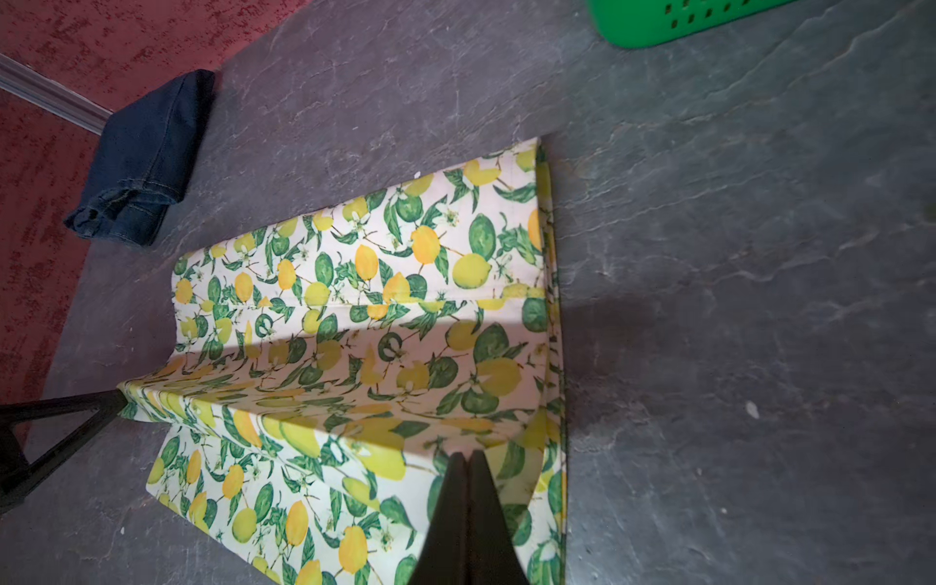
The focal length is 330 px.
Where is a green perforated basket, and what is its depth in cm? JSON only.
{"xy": [635, 23], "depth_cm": 17.7}
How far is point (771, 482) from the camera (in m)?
0.129
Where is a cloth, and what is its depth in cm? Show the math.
Position in the image: (151, 137)
Opposite edges: (110, 239), (180, 76)
Size in pixels = √((180 − 110)² + (239 − 76)²) = 177 px
True size ≈ 22.1 cm
Distance = focal length × true size / size in pixels = 330 × 22.1 / 177 = 41.2 cm
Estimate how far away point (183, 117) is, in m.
0.432
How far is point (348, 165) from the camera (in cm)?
29.5
